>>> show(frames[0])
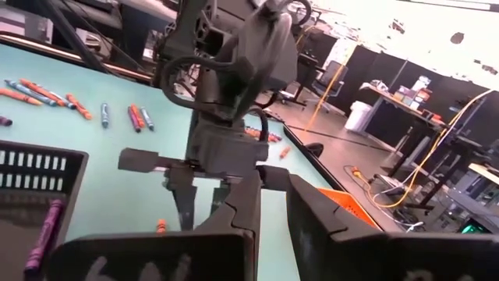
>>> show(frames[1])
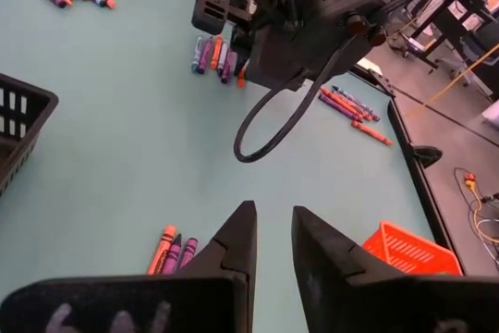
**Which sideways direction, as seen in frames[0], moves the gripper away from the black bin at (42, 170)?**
right

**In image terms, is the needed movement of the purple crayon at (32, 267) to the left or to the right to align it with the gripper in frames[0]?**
right

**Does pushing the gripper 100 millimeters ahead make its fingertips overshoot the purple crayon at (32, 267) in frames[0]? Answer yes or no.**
yes

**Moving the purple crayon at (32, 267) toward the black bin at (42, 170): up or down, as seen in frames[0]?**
up

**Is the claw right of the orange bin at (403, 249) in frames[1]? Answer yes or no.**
no

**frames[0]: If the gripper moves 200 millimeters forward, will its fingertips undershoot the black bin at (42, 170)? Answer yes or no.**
no

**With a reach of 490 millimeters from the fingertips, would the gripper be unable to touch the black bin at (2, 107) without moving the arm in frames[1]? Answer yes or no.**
no

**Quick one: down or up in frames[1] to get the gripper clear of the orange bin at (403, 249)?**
up

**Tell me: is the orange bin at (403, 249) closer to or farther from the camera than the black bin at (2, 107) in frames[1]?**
farther

